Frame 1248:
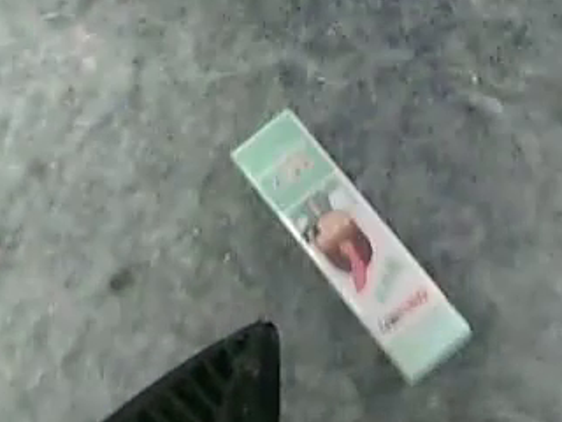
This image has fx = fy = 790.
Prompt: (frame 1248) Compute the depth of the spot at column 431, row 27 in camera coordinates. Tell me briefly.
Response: Depth: 19.0 centimetres.

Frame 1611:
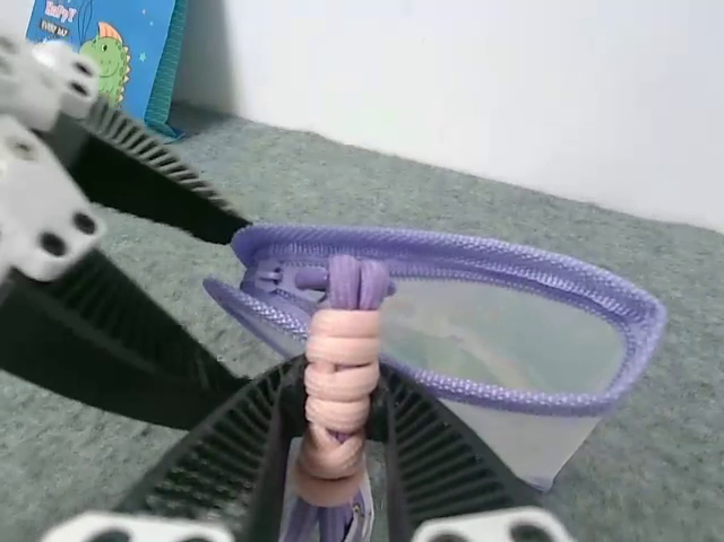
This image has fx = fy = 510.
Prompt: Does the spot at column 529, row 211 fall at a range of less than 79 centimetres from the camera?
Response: Yes.

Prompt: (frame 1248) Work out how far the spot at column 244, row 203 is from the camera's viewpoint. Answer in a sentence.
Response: It's roughly 18.7 centimetres from the lens.

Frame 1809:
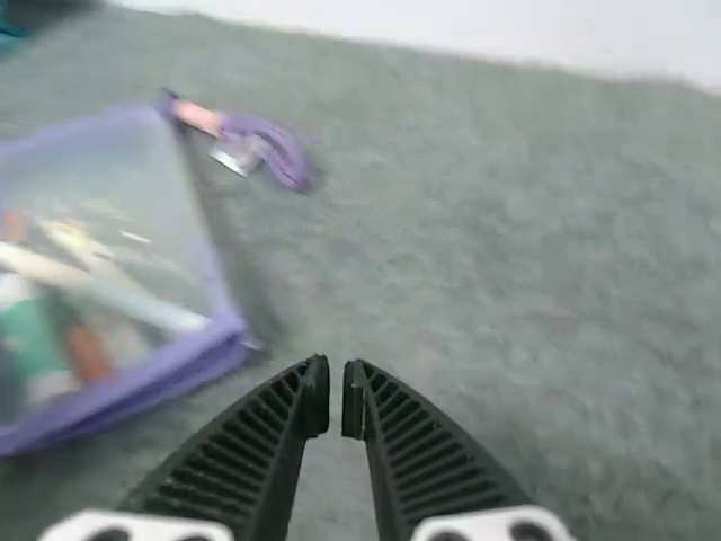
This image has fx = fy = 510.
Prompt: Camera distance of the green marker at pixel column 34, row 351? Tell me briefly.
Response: Roughly 24.9 centimetres from the viewpoint.

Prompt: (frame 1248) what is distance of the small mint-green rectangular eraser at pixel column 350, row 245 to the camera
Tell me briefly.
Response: 16.8 centimetres from the camera.

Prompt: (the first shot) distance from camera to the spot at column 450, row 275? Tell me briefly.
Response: Close to 17.4 centimetres.

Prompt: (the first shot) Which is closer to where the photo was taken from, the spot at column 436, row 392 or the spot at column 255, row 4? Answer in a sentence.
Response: It looks like the spot at column 436, row 392 is nearer.

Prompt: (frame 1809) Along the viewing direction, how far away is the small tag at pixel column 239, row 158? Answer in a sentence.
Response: I'd say 34.4 centimetres.

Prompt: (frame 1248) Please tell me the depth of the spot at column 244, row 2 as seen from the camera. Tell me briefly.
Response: Maybe 20.1 centimetres.

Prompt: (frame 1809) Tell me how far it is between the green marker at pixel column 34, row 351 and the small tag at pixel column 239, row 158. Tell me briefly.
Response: About 16.8 centimetres, straight-line.

